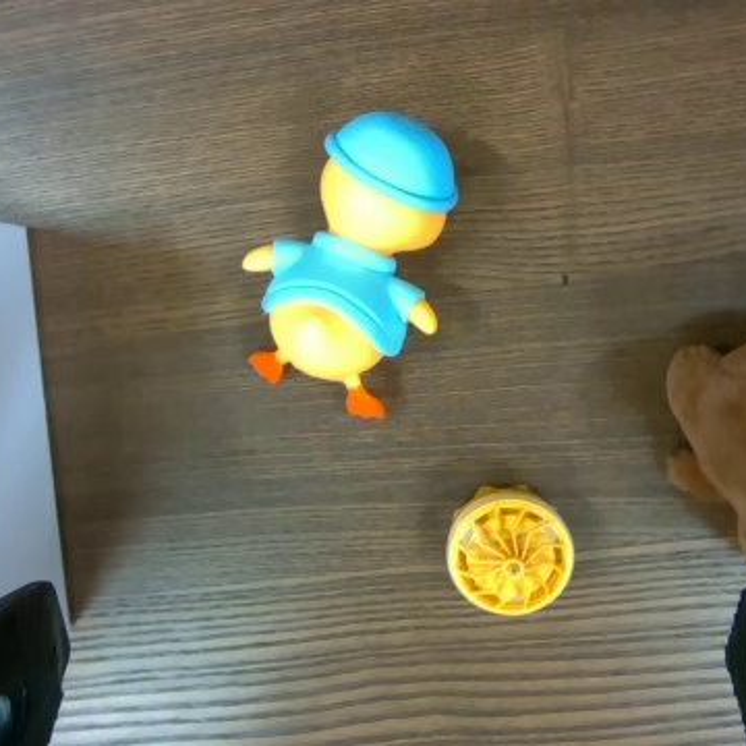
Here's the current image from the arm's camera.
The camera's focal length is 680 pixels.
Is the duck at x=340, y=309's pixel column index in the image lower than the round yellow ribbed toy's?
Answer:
yes
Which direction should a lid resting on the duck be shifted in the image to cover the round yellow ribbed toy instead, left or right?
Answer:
right
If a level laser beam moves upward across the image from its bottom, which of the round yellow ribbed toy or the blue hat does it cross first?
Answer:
the round yellow ribbed toy
